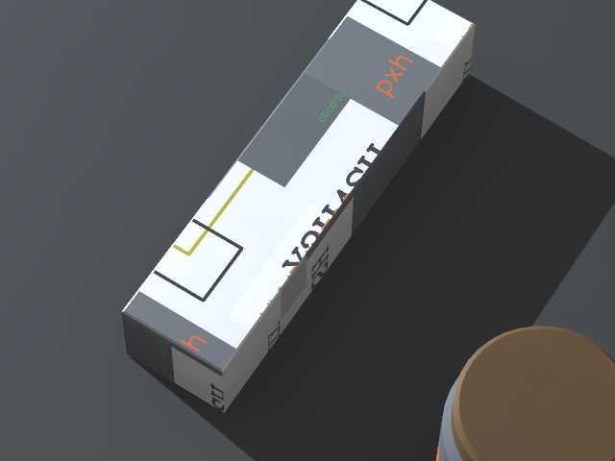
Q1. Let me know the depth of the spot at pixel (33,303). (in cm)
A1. 101.6 centimeters

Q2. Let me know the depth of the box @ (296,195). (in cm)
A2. 99.5 centimeters

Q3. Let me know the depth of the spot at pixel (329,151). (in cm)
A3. 100.4 centimeters

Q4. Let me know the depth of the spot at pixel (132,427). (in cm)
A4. 99.1 centimeters

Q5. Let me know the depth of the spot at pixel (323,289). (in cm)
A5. 102.1 centimeters

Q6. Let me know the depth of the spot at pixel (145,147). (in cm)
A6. 105.0 centimeters

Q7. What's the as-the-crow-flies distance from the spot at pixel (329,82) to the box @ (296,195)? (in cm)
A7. 5.4 centimeters

